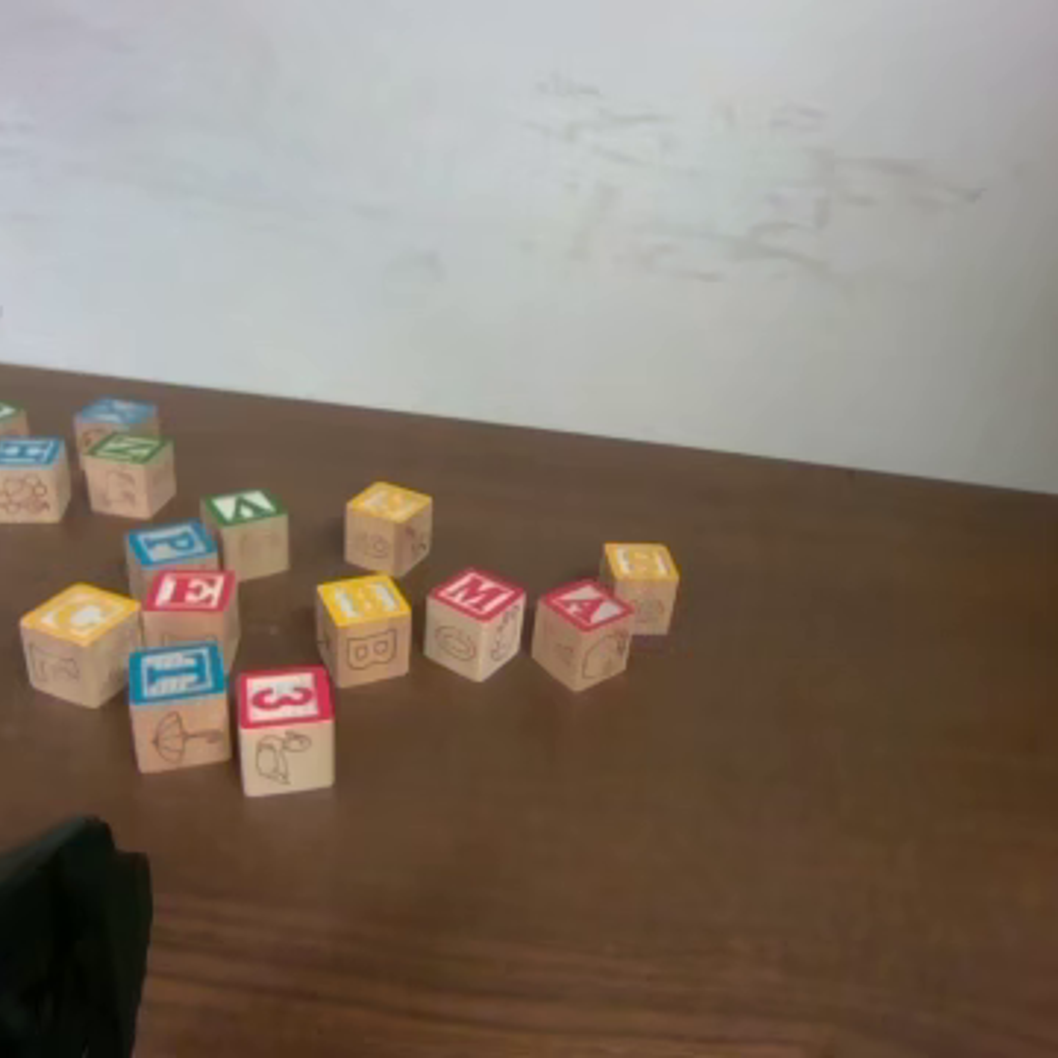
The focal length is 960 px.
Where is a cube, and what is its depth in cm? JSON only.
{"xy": [283, 700], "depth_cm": 32.3}
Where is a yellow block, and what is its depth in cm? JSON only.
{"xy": [360, 601], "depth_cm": 38.2}
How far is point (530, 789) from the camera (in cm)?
34.5
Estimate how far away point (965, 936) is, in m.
0.315
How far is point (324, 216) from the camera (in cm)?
56.4
